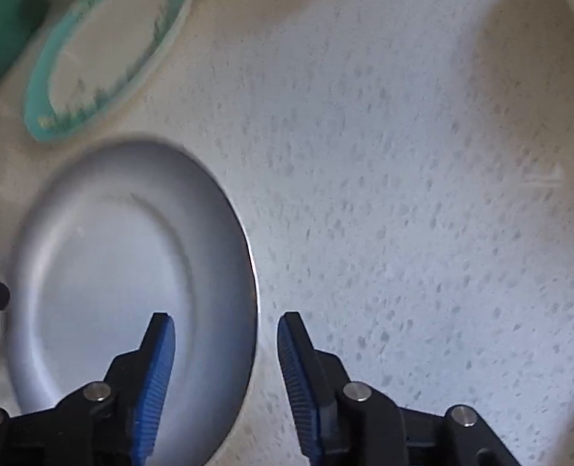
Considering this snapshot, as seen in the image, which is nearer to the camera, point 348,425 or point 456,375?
point 348,425

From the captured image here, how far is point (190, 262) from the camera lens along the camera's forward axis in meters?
0.18

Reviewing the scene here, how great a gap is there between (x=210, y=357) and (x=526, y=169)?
0.543ft

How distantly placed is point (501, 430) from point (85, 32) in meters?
0.44

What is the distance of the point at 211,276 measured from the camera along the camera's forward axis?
17.0 centimetres

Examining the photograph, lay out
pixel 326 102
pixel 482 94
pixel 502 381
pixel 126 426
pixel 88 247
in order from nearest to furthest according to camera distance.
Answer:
pixel 126 426 < pixel 502 381 < pixel 482 94 < pixel 326 102 < pixel 88 247

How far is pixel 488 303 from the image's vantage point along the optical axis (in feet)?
0.43

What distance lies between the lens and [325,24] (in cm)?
18.6

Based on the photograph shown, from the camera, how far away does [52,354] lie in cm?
19.9

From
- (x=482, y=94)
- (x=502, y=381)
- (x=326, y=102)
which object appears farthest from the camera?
(x=326, y=102)

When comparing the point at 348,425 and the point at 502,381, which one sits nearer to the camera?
the point at 348,425

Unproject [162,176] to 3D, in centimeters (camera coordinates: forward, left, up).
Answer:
(19.0, 6.7, 3.1)

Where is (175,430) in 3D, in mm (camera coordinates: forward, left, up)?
(155, 51, -98)

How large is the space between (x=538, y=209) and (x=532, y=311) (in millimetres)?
41

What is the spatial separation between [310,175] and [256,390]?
10.1 cm

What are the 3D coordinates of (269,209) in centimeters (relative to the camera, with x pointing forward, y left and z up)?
(17.3, 0.8, 1.1)

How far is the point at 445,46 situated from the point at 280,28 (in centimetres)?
9.8

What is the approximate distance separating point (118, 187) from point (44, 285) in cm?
9.6

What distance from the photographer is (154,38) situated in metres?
0.24

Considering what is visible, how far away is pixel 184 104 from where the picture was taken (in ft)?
0.69

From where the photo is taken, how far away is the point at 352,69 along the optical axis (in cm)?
17.4

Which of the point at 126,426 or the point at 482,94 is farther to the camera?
the point at 482,94

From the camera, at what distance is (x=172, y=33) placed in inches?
8.95
